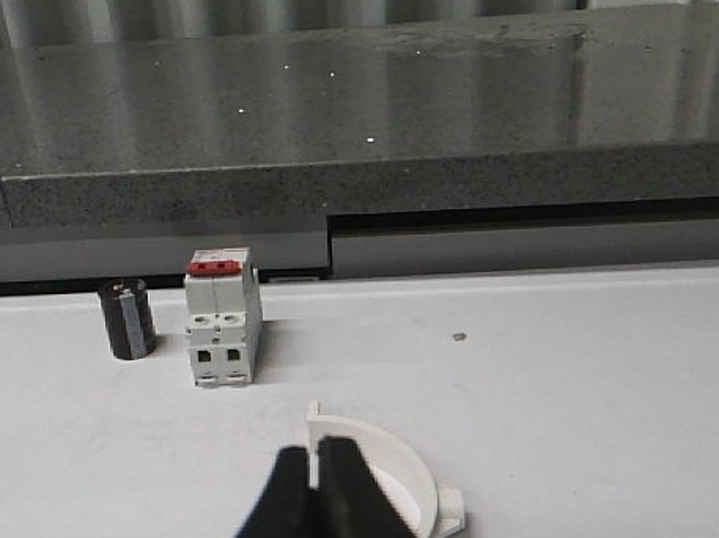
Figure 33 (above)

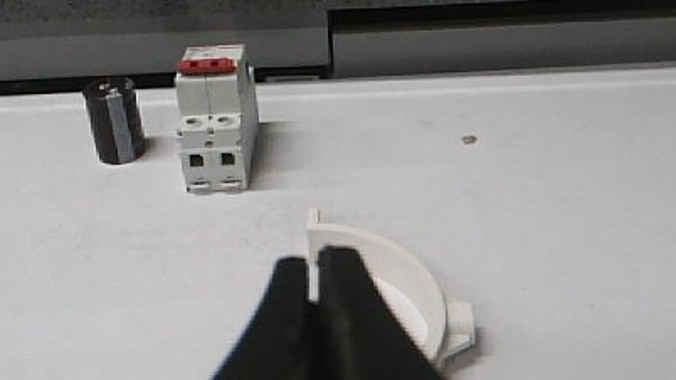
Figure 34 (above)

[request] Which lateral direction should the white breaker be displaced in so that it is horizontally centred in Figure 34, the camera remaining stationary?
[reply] right
